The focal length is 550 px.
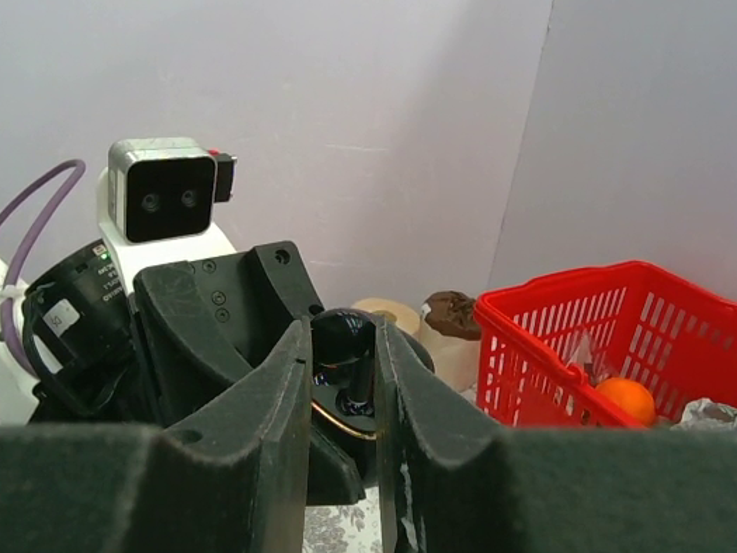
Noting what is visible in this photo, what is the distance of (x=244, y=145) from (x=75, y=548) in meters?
0.750

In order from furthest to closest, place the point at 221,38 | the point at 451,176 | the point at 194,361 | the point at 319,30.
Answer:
the point at 451,176 → the point at 319,30 → the point at 221,38 → the point at 194,361

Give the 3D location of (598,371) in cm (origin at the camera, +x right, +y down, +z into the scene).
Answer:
(32.5, 13.4, 79.1)

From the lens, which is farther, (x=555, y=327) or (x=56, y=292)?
(x=555, y=327)

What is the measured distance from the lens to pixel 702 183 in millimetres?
711

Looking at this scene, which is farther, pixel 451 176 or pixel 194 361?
pixel 451 176

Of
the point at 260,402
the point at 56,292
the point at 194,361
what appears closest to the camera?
the point at 260,402

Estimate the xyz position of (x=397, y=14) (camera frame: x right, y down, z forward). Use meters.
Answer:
(0.040, -0.361, 0.750)

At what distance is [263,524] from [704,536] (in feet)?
0.136

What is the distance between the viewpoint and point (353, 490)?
0.166m

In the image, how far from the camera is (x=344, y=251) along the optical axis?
896mm

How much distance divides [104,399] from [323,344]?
0.704ft

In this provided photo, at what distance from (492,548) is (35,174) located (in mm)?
741

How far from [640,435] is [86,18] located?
2.336 ft

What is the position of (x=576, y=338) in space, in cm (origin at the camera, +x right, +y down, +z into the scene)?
(27.7, 8.3, 74.7)

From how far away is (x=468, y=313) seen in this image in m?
0.830

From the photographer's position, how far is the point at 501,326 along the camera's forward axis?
1.928ft

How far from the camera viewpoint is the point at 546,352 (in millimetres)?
538

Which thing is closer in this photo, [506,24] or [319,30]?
[319,30]

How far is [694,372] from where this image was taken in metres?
0.724

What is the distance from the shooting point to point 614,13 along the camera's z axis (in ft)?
2.540

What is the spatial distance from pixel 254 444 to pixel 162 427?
16.9 cm

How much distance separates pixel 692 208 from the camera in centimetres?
72.6
